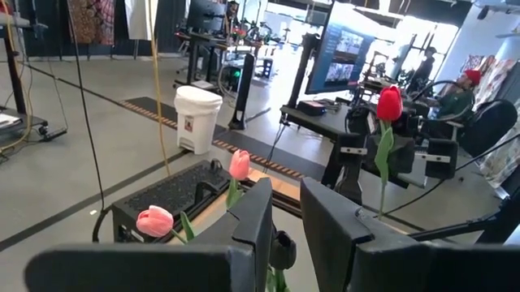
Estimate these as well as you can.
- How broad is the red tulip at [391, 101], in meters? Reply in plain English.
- Width-wise, the red tulip at [391, 101] comes in at 0.029 m.
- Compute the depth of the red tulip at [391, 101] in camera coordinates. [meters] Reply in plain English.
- The picture puts the red tulip at [391, 101] at a depth of 0.353 m.
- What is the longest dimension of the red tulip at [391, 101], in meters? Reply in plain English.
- The maximum extent of the red tulip at [391, 101] is roughly 0.047 m.
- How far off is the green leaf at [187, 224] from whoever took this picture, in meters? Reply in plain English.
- The green leaf at [187, 224] sits 0.386 m from the camera.
